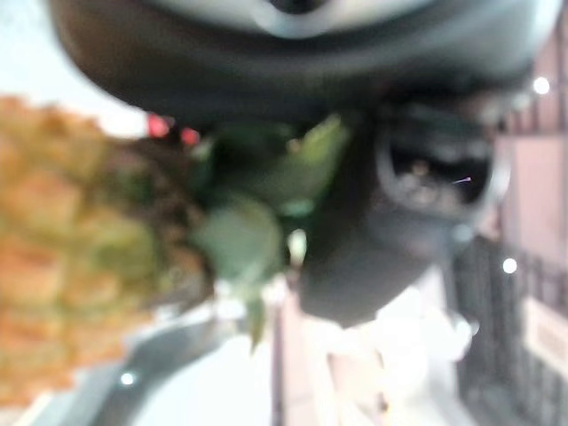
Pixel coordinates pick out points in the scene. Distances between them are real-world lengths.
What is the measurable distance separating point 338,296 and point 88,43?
0.267 feet

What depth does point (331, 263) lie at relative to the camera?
0.08m

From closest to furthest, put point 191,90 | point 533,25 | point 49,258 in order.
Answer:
point 533,25
point 191,90
point 49,258

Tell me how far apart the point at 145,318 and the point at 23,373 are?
41 millimetres

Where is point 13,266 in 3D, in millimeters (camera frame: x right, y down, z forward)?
(-84, 13, 78)

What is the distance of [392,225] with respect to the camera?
0.184 ft

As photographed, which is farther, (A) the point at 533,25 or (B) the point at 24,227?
(B) the point at 24,227

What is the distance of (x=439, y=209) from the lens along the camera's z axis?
1.83 inches

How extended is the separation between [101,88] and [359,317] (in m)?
0.09

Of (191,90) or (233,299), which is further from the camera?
(233,299)

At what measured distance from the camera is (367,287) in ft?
0.24

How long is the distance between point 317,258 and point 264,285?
22 millimetres

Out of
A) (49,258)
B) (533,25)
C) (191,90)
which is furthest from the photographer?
(49,258)

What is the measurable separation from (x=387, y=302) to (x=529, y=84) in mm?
55

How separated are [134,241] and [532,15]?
0.372 ft

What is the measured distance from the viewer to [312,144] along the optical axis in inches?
3.17

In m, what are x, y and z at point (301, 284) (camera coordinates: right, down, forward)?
(0.001, 0.021, 0.091)

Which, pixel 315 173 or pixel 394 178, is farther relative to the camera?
pixel 315 173

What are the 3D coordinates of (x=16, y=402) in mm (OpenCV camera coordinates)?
(-104, 67, 96)

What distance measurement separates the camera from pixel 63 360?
9.5cm

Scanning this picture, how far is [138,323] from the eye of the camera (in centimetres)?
10.3

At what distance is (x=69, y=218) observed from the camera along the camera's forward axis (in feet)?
0.28

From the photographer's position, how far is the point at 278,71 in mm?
52
